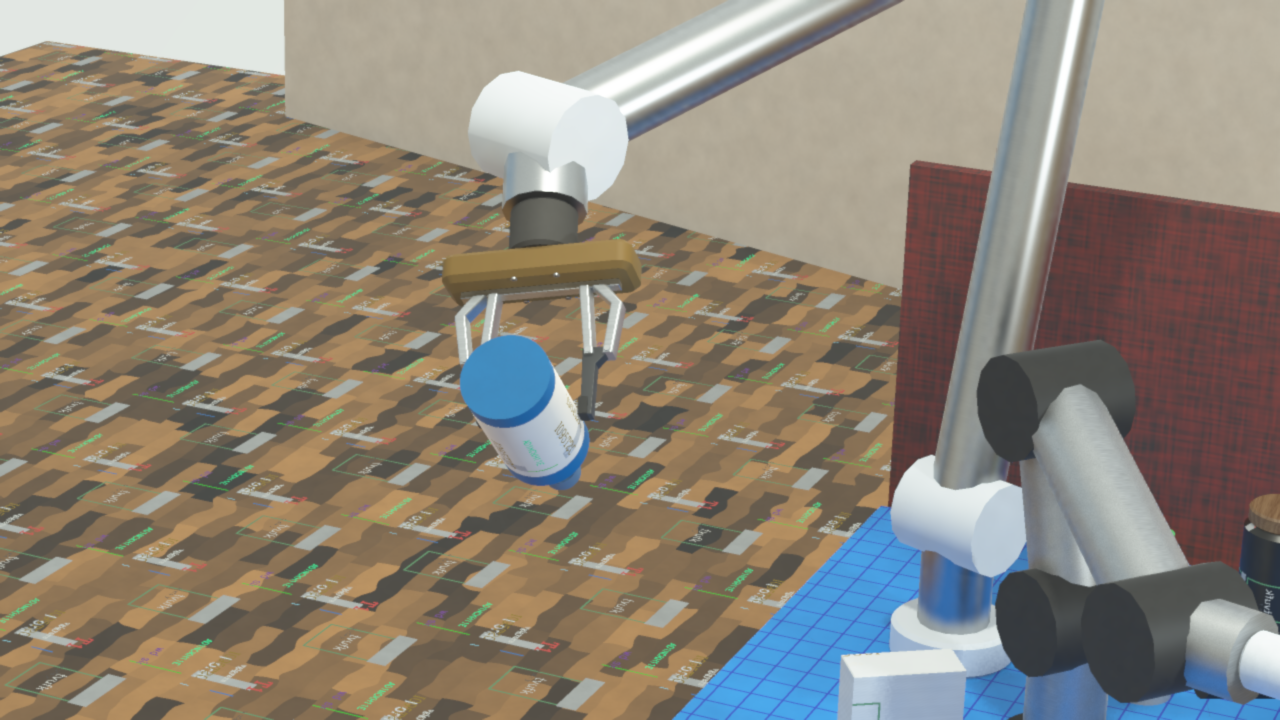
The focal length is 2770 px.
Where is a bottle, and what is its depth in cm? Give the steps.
Location: (525, 411)
Edges: (489, 438), (566, 390)
Span in pixels = sqrt((566 - 489)**2 + (438 - 390)**2) = 91 px
Actual span ~ 6.7 cm
Distance = focal length * actual span / span in pixels = 2770 * 6.7 / 91 = 203.9 cm
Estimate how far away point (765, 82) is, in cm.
632.8
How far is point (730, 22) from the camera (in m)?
2.254
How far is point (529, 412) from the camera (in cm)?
201.8
